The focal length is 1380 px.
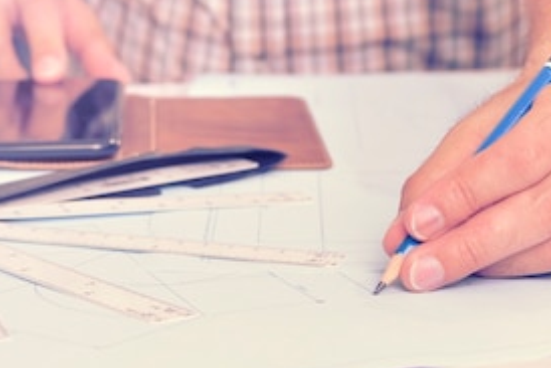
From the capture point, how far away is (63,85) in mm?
940

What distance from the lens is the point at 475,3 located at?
1288mm

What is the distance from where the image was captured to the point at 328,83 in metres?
1.01

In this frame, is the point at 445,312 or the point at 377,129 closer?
the point at 445,312

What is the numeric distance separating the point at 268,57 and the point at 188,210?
65cm

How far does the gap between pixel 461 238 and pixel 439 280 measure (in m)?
0.02

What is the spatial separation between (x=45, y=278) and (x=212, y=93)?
1.27 ft

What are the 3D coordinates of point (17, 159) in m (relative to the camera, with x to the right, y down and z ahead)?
(-0.15, -0.01, 0.78)

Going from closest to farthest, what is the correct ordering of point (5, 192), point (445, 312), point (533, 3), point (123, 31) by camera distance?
point (445, 312), point (5, 192), point (533, 3), point (123, 31)

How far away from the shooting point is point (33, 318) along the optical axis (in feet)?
1.79

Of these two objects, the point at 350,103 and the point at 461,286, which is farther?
the point at 350,103

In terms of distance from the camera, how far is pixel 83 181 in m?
0.72

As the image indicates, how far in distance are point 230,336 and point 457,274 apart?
108mm

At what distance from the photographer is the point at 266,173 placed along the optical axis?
2.51 ft

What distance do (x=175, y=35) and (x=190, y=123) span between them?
49 centimetres

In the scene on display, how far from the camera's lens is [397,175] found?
0.77 metres

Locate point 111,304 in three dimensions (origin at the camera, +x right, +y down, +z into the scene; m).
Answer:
(-0.07, 0.05, 0.56)

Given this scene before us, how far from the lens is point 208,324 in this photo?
0.54m

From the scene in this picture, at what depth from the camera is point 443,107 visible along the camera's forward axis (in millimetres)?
934

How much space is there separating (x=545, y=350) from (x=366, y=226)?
17 cm

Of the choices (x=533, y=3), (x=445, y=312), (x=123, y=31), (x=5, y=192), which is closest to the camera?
(x=445, y=312)

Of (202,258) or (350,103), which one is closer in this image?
(202,258)

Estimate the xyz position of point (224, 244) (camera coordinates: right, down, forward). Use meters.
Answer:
(-0.02, 0.03, 0.64)
